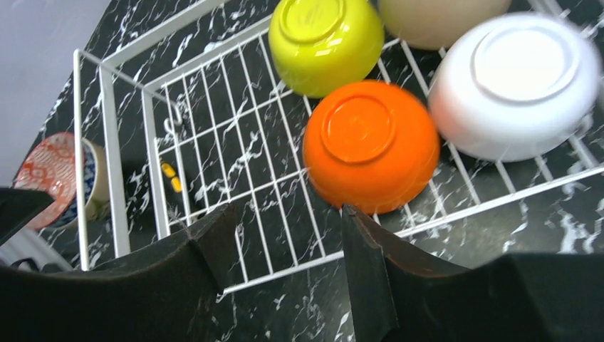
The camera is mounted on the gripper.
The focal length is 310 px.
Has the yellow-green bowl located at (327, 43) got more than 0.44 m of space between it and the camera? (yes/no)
no
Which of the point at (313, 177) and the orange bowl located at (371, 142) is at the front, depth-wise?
the orange bowl located at (371, 142)
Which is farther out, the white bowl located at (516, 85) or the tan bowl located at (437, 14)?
the tan bowl
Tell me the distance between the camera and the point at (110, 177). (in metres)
0.284 m
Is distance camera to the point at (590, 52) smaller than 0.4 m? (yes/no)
yes
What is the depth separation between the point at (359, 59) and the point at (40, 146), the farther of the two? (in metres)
0.112 m
